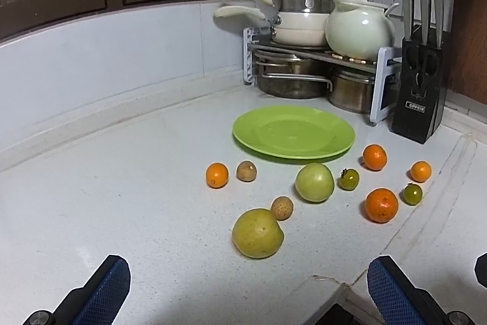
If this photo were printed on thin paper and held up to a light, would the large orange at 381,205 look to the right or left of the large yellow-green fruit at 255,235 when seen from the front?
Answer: right
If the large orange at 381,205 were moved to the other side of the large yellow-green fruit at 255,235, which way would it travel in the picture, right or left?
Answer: left
